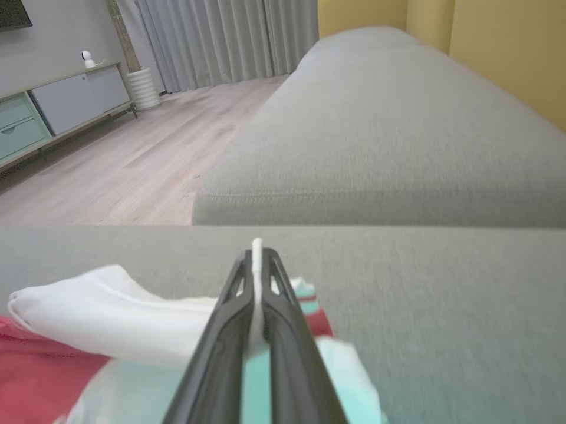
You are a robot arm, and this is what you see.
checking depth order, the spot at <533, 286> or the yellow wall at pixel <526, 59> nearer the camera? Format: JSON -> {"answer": "spot at <533, 286>"}
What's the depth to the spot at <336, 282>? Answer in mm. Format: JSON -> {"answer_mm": 195}
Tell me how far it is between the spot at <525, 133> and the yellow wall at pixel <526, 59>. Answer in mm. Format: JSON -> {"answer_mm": 297}
